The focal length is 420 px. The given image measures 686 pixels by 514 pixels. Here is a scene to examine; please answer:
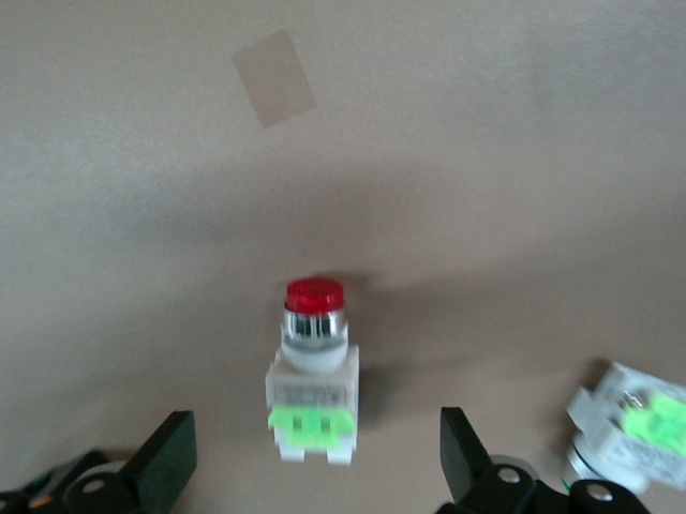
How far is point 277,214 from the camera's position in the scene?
0.566ft

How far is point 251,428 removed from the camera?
0.207 meters

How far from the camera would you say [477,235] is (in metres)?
0.169

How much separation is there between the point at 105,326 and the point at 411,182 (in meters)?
0.156

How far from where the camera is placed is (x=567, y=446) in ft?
0.642

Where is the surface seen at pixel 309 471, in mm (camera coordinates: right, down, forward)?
(-19, 108, 213)

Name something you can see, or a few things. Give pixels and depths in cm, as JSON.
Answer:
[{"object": "red button", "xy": [313, 383], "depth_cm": 16.9}]

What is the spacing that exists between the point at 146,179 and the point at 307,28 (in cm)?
8.8

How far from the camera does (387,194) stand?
167mm

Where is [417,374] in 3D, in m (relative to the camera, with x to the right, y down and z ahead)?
(0.033, 0.052, 0.191)

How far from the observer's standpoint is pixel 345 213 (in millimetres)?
170

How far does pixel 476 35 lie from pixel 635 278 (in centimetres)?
11.6

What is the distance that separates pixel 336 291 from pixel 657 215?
0.426ft

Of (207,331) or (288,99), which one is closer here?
(288,99)

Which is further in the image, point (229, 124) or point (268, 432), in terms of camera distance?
point (268, 432)

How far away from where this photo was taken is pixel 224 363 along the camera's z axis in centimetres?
19.7

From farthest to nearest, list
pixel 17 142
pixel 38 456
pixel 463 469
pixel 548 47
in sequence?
pixel 38 456 → pixel 17 142 → pixel 548 47 → pixel 463 469

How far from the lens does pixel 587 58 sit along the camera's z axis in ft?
0.482
